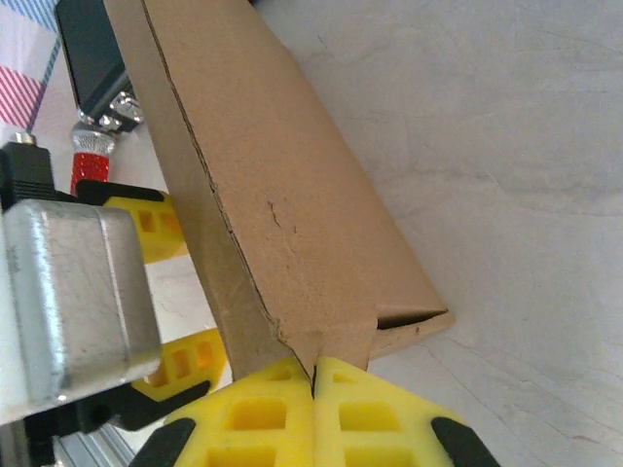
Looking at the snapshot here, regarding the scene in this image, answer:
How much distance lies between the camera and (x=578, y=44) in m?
0.236

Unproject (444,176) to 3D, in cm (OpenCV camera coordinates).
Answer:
(9.7, -4.1, 26.8)

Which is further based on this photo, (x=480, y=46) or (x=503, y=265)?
(x=480, y=46)

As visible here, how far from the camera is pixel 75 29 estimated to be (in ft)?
1.477

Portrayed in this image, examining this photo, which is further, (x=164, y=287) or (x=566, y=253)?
(x=164, y=287)

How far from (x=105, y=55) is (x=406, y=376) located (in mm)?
431

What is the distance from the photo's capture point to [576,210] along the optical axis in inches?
8.85

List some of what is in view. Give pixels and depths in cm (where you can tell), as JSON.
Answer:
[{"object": "table", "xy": [506, 147], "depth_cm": 25.0}, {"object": "paper box", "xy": [292, 194]}]

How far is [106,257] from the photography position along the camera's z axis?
0.287 feet

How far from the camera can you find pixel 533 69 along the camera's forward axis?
0.812 ft

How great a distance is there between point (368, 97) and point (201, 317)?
9.87 inches

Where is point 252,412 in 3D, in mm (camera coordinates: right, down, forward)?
(-10, 34, 72)

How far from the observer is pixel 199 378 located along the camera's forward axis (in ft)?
0.521

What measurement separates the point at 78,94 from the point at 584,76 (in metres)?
0.474

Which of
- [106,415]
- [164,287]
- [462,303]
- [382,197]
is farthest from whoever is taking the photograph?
[164,287]

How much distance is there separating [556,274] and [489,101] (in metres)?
0.122

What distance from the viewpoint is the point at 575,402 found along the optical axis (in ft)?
0.697

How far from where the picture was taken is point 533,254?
0.765 ft
